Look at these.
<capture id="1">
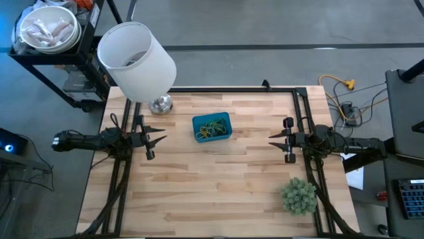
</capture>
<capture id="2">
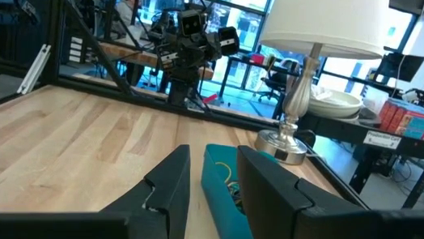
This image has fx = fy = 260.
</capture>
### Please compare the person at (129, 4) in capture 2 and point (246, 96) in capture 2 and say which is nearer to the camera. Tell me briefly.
The person at (129, 4) in capture 2, by the look of it.

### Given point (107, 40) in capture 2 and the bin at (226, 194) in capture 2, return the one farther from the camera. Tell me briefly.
Looks like point (107, 40) in capture 2.

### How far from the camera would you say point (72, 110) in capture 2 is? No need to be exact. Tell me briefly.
58cm.

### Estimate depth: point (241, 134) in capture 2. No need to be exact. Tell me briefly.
I'd say 74cm.

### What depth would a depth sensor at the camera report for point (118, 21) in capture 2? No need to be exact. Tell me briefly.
Estimated at 217cm.

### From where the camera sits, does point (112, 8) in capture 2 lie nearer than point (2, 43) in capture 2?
No.

